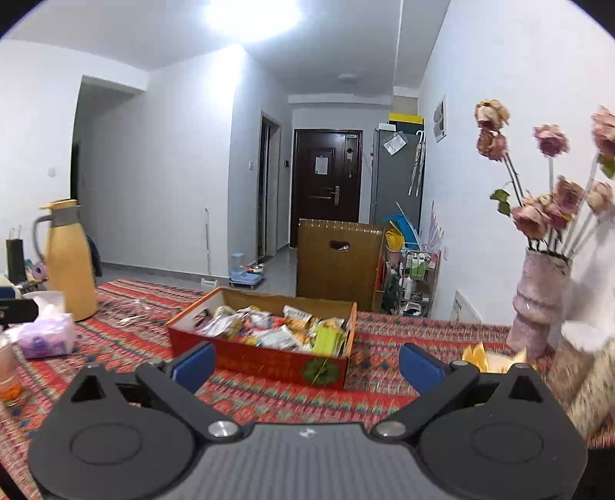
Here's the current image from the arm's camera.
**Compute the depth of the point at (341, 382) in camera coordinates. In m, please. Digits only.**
0.427

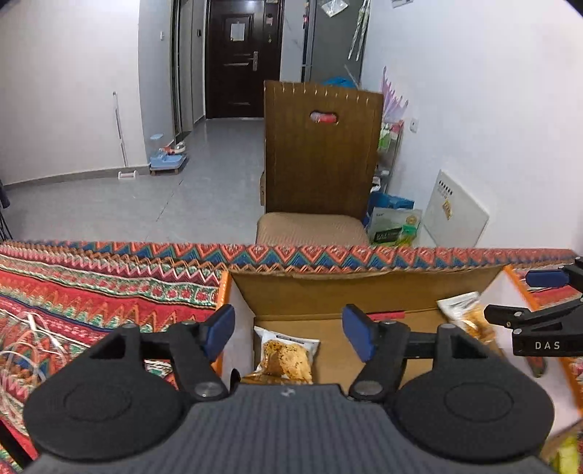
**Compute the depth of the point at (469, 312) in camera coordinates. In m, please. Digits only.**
0.253

